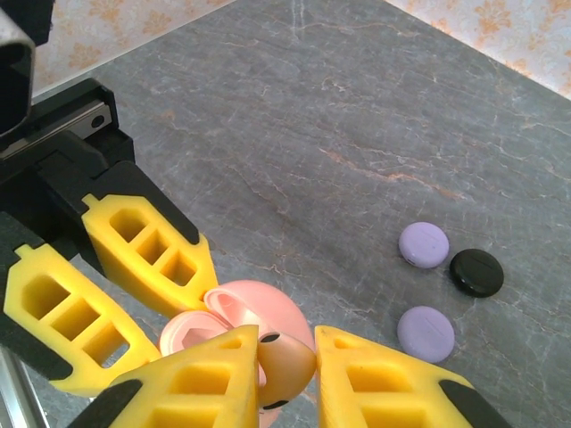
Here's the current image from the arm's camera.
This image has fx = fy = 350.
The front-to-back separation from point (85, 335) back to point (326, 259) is 26.7 cm.
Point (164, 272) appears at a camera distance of 12.2 cm.
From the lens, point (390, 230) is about 38.3 cm away.
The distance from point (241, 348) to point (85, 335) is 5.6 cm.
